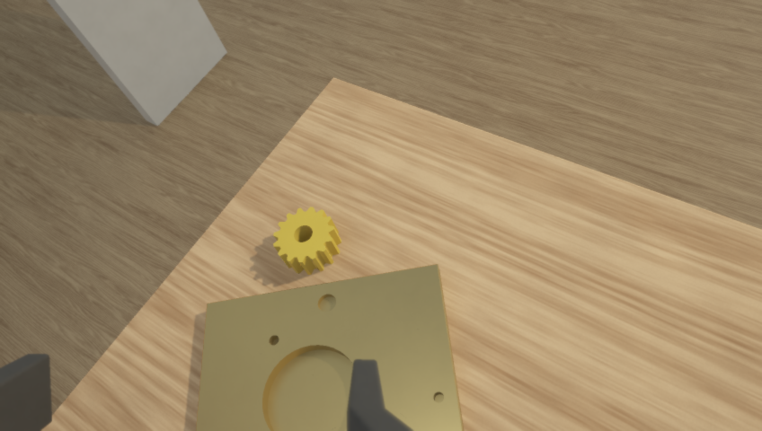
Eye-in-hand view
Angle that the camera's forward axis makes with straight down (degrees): 34
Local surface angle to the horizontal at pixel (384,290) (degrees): 0
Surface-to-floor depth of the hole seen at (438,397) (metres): 0.004
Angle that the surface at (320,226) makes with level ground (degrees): 0
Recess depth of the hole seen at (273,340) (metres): 0.005
